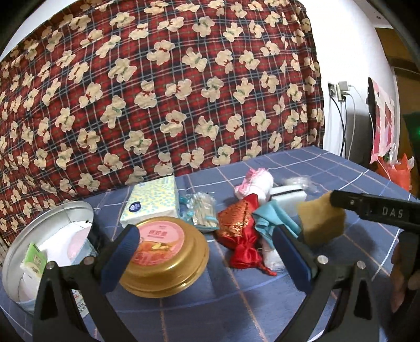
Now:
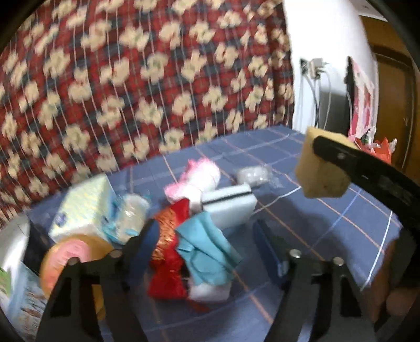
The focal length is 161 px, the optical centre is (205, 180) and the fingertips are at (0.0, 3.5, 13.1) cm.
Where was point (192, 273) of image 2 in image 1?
[268, 242]
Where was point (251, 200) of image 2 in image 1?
[303, 194]
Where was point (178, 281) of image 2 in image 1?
[255, 251]
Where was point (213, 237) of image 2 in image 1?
[281, 216]
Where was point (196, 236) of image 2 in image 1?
[270, 215]
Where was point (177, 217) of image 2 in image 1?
[251, 205]
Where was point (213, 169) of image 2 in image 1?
[269, 176]
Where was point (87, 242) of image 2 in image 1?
[176, 222]
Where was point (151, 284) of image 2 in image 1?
[229, 257]
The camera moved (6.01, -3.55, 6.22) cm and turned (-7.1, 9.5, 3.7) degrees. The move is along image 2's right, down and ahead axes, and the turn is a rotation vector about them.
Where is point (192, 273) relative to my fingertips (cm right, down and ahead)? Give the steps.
Same point in image 1: (268, 242)
Lens distortion: too large to triangulate
Estimated depth ≈ 12.1 cm
Right of the camera ≈ -1.1 cm
Down from the camera ≈ 8.0 cm
Offset = (right, down, depth) − fingertips = (-1.1, 8.0, 12.1) − (0.0, 3.5, 13.1) = (-1.1, 4.5, -1.0) cm
Between the fingers? no
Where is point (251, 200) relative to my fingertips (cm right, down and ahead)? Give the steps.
Same point in image 1: (303, 194)
Lens distortion: large, but it mostly cancels out here
Corrected for the turn = (303, 194) rotated by (7.1, -9.5, -3.7) degrees = (269, 169)
Shift in y = 169 − 200 = -31 px
Pixels from centre = 169 − 180 = -11 px
Depth = (focal length × move down − pixels from centre × move ahead) ÷ shift = (161 × (-3.55) − (-11) × 6.22) ÷ (-31) = (-571.55 − (-68.42)) ÷ (-31) = -503.13 ÷ (-31) = 16.2 cm
Right of the camera ≈ 4.8 cm
Down from the camera ≈ 2.2 cm
Offset = (right, down, depth) − fingertips = (4.8, 2.2, 16.2) − (0.0, 3.5, 13.1) = (4.8, -1.3, 3.1) cm
Between the fingers? no
